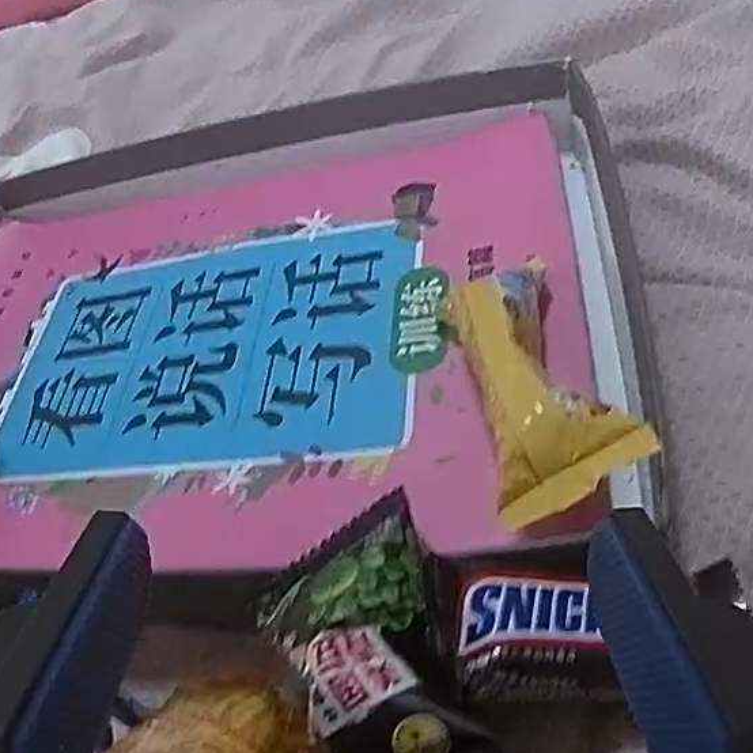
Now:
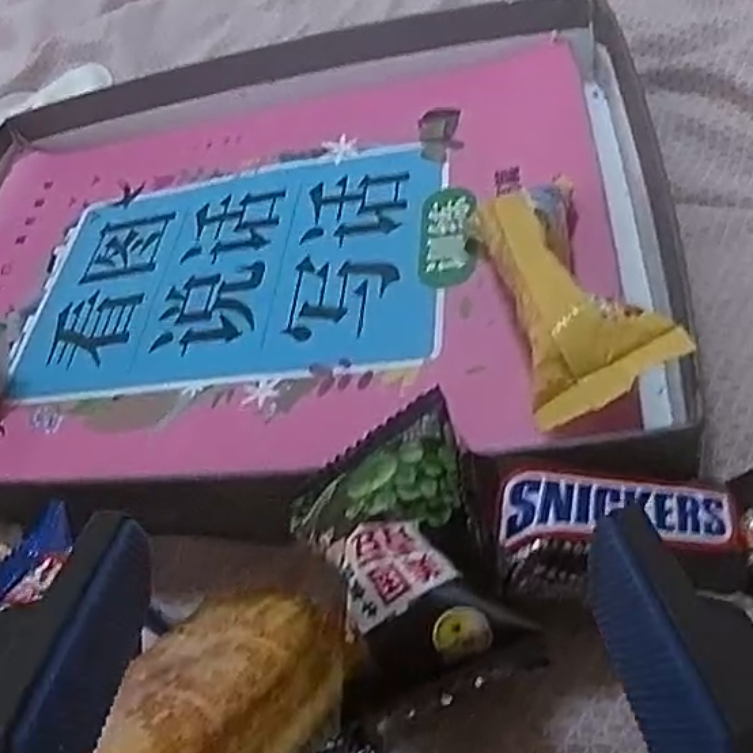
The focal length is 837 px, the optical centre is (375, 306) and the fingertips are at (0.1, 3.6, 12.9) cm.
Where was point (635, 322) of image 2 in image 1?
[600, 421]
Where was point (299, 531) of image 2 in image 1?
[265, 630]
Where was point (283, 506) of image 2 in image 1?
[250, 601]
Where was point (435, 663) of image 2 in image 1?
out of view
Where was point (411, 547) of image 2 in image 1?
[371, 653]
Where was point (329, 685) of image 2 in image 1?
out of view
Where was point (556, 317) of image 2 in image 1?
[521, 415]
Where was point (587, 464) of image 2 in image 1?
[550, 567]
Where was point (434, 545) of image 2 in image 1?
[394, 651]
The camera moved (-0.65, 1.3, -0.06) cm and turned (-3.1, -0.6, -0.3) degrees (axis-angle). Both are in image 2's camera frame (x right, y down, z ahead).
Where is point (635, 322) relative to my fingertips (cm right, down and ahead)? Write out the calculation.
Match in image 1: (600, 421)
Lens distortion: small
Without the rotation = (600, 421) rotated by (3.1, 0.6, 0.3) degrees = (608, 377)
Parallax in y = 377 - 322 = 55 px
Pixels from centre = 377 - 306 = 71 px
Depth = (focal length * move down - pixels from centre * move ahead) / parallax = (837 * 1.3 - 71 * (-0.06)) / 55 = (1088.1 - (-4.26)) / 55 = 1092.36 / 55 = 19.9 cm
Right of the camera ≈ 6.4 cm
Down from the camera ≈ 0.4 cm
From the fingertips = (right, down, depth) - fingertips = (6.4, 0.4, 19.9) - (0.1, 3.6, 12.9) = (6.3, -3.2, 7.0) cm
If I closed now, would that point be between the fingertips? no
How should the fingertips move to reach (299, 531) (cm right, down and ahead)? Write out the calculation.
Match in image 1: (265, 630)
Lens distortion: too large to triangulate
Depth by eye ≈ 18.6 cm
Right of the camera ≈ -1.7 cm
Down from the camera ≈ 5.2 cm
From the fingertips = (right, down, depth) - fingertips = (-1.7, 5.2, 18.6) - (0.1, 3.6, 12.9) = (-1.8, 1.6, 5.7) cm
If I closed now, would that point be between the fingertips? no
